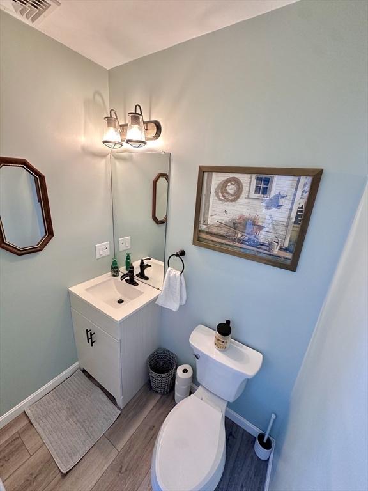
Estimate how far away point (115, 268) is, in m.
1.803
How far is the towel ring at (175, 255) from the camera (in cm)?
144.5
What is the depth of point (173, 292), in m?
1.470
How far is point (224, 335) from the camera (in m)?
1.225
